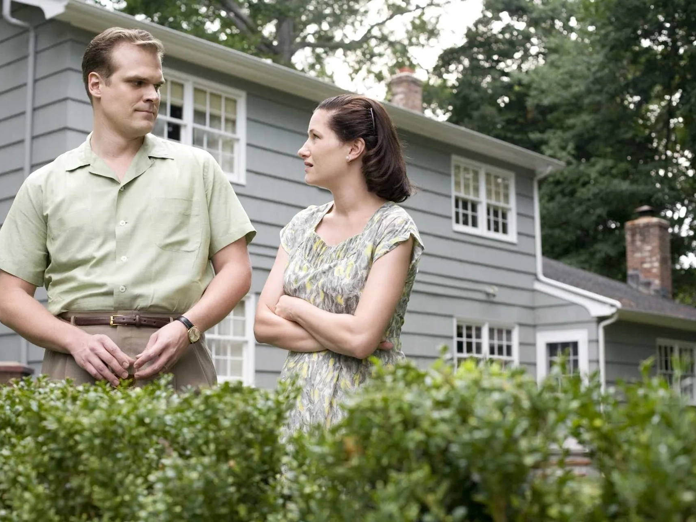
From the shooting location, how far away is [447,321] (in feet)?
44.9

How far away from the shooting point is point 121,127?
3123mm

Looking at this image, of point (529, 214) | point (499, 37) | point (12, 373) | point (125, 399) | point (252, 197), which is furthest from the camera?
point (499, 37)

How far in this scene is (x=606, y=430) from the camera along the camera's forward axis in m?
1.48

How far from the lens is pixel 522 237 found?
15.4 metres

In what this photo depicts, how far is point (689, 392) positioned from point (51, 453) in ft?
58.4

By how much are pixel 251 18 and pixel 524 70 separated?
9673mm

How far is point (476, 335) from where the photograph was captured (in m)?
14.5

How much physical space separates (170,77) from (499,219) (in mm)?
6948

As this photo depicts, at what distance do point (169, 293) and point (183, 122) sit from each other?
7.28m

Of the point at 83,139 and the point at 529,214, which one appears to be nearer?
the point at 83,139

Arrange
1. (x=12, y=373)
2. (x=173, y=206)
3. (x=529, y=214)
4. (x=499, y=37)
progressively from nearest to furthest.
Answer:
1. (x=173, y=206)
2. (x=12, y=373)
3. (x=529, y=214)
4. (x=499, y=37)

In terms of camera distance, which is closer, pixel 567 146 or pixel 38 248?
pixel 38 248

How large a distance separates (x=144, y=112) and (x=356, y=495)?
1944 millimetres

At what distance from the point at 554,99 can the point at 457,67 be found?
4829 mm

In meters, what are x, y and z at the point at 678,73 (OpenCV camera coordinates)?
(7.46, -4.23, 20.14)

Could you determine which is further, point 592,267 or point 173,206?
point 592,267

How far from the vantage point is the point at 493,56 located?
27931mm

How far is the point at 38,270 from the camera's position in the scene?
3144 millimetres

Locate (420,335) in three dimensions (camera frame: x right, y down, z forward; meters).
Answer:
(1.06, 1.10, 13.08)

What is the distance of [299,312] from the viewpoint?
2.92m

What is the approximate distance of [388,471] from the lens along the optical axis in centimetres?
150

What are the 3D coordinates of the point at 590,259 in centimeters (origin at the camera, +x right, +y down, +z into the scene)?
(641, -5, 2354)
